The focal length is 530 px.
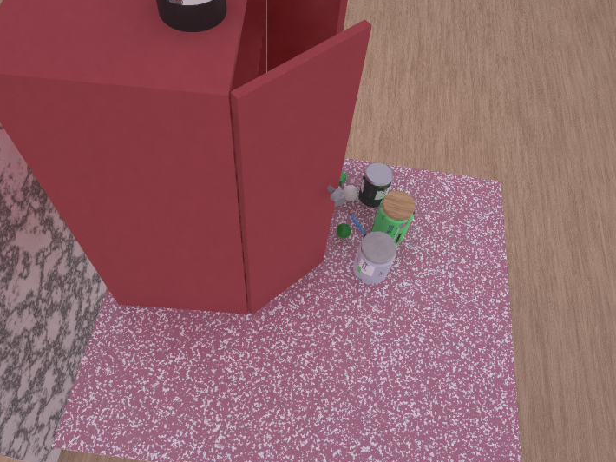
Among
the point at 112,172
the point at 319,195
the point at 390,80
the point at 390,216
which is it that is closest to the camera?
the point at 112,172

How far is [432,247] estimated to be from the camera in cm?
136.3

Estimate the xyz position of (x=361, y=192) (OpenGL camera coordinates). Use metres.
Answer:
(0.142, 0.102, -1.388)

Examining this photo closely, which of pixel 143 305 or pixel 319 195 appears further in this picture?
pixel 143 305

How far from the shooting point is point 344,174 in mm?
1427

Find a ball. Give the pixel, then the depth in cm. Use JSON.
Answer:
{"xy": [350, 193], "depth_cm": 138.1}

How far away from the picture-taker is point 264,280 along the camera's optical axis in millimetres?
1125

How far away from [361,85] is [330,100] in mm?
1823

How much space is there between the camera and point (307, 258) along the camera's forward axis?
1.217m

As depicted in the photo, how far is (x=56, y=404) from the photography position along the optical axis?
1565 mm

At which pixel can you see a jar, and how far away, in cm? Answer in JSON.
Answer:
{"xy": [395, 214], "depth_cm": 123.1}

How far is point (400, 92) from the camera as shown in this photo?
2.498m

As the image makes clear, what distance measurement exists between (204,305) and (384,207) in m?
0.476

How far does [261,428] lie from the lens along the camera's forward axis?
44.05 inches

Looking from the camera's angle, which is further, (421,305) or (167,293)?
(421,305)

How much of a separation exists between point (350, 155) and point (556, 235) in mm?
923

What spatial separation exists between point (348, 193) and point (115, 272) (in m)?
0.612

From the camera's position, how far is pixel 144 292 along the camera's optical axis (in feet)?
3.797

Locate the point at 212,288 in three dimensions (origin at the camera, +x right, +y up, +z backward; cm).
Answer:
(-20.3, -12.2, -112.0)
